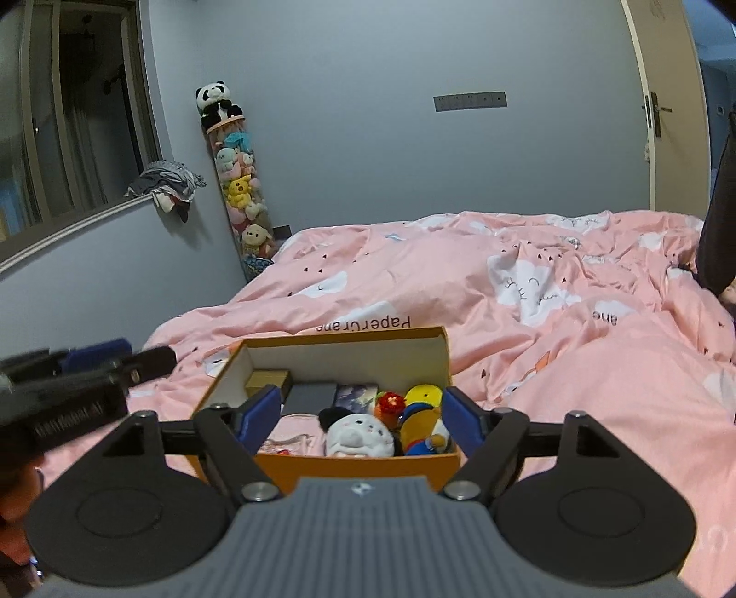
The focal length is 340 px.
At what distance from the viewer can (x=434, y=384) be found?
1.651 ft

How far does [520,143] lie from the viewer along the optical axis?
1.723 metres

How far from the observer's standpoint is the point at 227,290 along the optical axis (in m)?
2.180

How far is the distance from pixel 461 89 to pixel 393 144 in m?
0.553

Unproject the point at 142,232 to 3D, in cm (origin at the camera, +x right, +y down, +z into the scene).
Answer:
(-113.3, -39.6, 147.9)

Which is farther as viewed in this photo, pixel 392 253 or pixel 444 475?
pixel 392 253

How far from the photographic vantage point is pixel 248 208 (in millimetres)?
2105

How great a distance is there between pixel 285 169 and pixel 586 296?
6.561 feet

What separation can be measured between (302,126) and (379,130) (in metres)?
0.491

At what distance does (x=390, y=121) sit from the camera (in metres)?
1.857

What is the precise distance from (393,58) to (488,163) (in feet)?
2.860

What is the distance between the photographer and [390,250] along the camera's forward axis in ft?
2.595

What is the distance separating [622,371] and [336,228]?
1082 mm

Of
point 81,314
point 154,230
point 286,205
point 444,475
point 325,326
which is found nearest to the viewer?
point 444,475

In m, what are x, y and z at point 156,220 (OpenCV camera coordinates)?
(-1.107, -0.480, 1.566)

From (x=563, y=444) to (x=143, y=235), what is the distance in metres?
1.885

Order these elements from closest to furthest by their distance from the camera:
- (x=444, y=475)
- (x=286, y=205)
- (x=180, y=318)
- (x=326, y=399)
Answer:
(x=444, y=475)
(x=326, y=399)
(x=180, y=318)
(x=286, y=205)

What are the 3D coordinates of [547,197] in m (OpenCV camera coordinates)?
(1.133, -0.694, 1.823)

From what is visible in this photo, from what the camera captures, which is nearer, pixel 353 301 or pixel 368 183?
pixel 353 301

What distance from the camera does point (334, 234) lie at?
46.27 inches

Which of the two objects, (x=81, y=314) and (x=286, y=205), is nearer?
(x=81, y=314)

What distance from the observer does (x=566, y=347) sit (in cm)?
43.8

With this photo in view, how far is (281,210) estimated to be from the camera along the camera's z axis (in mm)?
2260
